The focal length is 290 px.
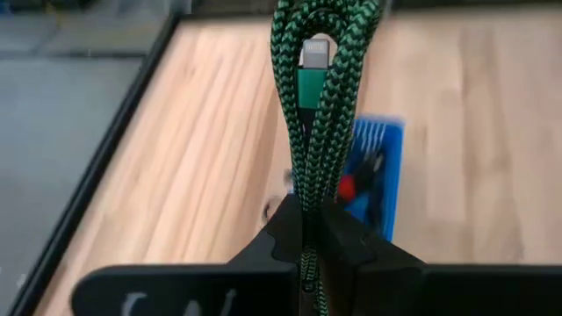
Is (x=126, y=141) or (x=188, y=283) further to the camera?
(x=126, y=141)

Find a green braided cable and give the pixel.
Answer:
(318, 105)

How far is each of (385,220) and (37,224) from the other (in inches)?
75.57

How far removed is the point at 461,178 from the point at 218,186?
317 millimetres

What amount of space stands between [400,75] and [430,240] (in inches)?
9.68

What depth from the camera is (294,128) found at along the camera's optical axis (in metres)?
0.092

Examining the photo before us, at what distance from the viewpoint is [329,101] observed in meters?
0.085

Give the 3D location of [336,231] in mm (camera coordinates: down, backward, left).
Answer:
(18, -74, -14)

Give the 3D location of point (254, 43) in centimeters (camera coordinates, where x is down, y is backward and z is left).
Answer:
(-21.8, -52.7, 5.4)

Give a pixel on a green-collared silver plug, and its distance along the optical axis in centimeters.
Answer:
[315, 65], 8.9 centimeters

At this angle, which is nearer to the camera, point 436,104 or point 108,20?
point 436,104

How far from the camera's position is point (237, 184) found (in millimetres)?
401

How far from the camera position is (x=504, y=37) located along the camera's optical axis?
424mm

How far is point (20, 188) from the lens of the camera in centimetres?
166.7

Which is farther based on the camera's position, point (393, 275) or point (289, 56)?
point (289, 56)

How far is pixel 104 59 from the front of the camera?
2083 millimetres

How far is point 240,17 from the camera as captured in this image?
0.568m

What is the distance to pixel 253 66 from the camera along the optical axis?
1.641 ft

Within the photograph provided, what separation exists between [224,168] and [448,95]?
1.104 ft
